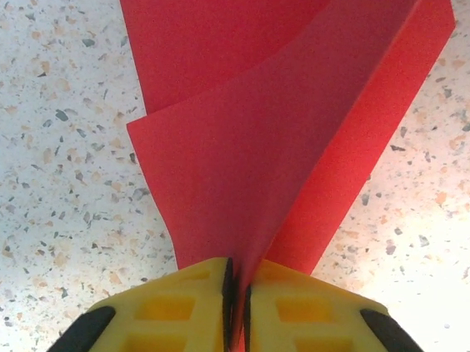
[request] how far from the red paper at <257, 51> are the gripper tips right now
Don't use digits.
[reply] sixty-eight millimetres
